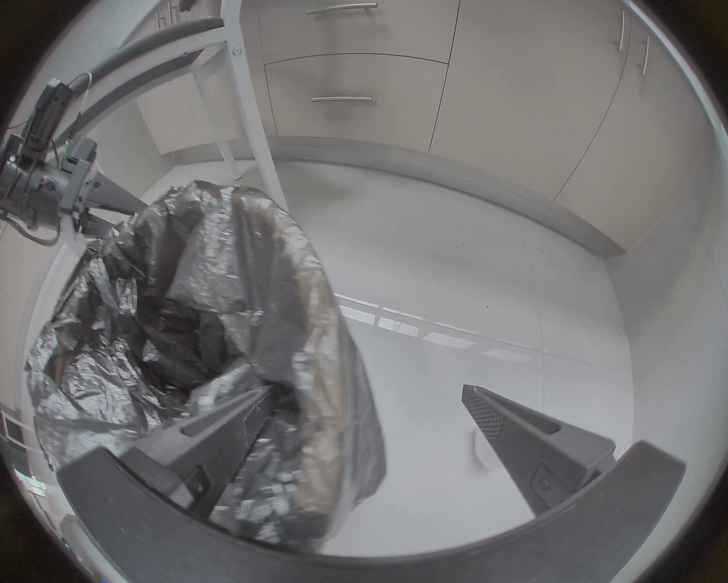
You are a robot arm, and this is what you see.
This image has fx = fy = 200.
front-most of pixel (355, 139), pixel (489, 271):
pixel (489, 271)
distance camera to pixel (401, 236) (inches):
17
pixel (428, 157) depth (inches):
19
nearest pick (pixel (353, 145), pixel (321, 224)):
pixel (321, 224)
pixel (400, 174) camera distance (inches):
22
